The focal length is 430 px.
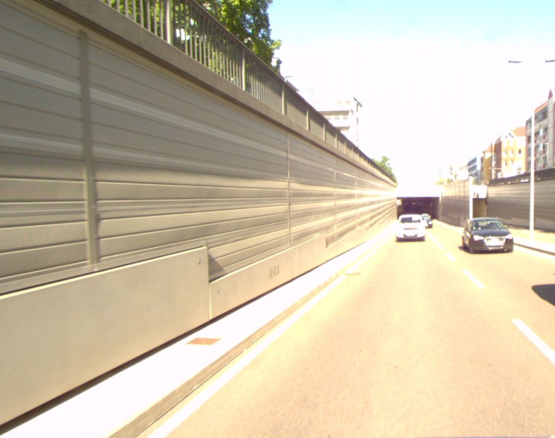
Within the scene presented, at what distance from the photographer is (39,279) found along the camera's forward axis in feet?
13.0

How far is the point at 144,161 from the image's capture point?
16.9 feet

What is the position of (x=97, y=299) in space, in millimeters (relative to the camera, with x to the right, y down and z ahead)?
(-1442, 704, 4426)

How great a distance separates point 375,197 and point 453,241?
8.01 metres

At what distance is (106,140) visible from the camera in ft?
15.3

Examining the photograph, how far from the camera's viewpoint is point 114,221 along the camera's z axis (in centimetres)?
473

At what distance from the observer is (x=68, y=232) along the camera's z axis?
421cm

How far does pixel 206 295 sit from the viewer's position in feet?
20.9

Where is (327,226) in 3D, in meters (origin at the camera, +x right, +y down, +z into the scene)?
(1.72, 0.23, 14.14)

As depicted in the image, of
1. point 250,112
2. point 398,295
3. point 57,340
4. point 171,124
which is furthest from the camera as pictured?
point 398,295

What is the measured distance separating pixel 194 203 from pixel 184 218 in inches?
12.4

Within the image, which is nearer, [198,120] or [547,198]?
[198,120]

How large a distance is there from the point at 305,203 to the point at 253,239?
3642 millimetres

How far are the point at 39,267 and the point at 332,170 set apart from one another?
39.2 feet

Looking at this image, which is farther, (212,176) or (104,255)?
(212,176)

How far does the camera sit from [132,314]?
486cm

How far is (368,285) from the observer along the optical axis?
34.6 feet

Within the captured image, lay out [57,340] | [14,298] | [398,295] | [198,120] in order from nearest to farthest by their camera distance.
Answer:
[14,298] < [57,340] < [198,120] < [398,295]

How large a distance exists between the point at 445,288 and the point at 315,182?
16.5 ft

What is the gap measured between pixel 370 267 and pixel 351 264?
0.65m

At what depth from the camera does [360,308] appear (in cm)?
795

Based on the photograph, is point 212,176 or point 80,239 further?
point 212,176

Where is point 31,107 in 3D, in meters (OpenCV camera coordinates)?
(-1.69, -0.82, 3.92)
